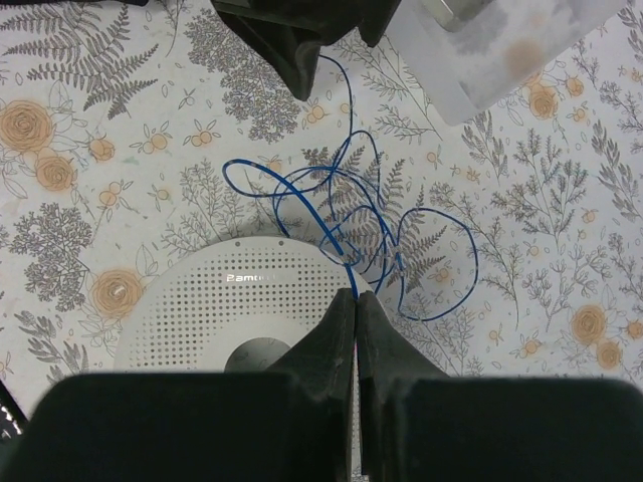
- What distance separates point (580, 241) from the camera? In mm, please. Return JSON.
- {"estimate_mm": 405}
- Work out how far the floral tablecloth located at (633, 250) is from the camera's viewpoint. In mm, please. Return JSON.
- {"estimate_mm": 411}
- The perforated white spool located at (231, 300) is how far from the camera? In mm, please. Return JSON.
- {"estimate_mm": 311}
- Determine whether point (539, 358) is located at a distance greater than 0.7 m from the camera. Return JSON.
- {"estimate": false}
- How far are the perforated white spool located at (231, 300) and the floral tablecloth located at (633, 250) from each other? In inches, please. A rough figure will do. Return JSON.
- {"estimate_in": 15}
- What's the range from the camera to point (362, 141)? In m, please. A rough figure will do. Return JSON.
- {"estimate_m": 0.38}
